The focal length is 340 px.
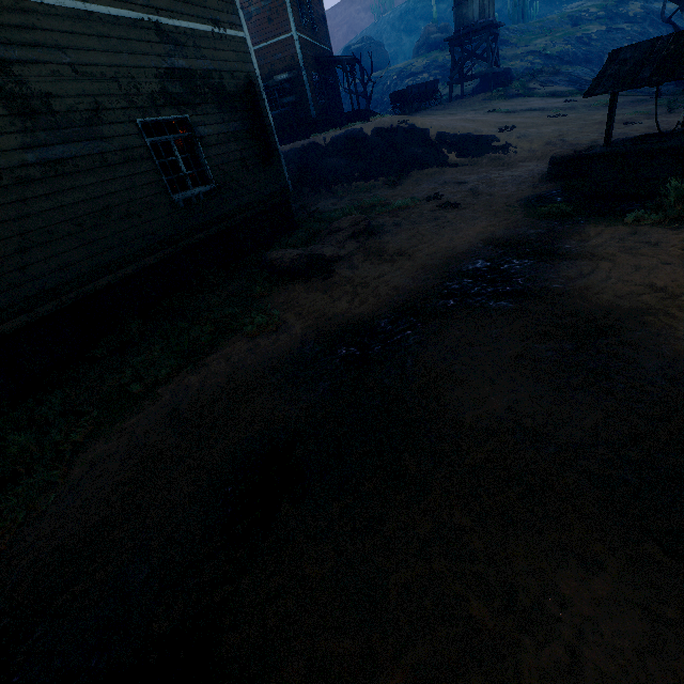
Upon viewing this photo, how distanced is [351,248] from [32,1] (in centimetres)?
632

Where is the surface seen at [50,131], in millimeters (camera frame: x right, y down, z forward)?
(-4660, -3361, 5473)

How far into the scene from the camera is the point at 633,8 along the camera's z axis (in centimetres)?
3262

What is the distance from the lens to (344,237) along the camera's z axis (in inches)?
318

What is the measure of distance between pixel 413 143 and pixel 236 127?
8.52m

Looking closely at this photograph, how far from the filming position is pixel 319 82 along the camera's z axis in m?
21.8

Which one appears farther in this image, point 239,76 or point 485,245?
point 239,76

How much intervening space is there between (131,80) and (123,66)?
222 millimetres

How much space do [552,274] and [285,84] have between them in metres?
19.7

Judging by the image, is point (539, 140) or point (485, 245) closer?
point (485, 245)

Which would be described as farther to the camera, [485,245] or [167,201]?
[167,201]

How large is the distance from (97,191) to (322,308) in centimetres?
463

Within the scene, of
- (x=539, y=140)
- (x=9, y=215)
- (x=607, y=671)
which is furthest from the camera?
(x=539, y=140)

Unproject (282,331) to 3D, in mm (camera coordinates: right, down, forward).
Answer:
(-871, -149, 5023)

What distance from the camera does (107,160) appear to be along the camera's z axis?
6.23m

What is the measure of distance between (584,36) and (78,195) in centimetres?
4400

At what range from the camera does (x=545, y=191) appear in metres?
8.06

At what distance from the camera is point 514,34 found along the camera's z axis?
3409 cm

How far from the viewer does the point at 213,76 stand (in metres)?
8.31

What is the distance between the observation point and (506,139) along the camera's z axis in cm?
1305

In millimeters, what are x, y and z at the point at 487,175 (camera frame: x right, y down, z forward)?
(4756, -5417, 11148)

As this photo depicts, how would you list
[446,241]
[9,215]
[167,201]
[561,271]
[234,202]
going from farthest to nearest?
[234,202] > [167,201] > [446,241] > [9,215] > [561,271]

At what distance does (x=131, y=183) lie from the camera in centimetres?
664
